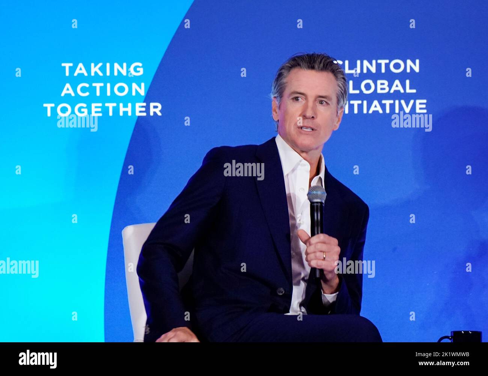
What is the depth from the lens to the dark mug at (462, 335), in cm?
319.9
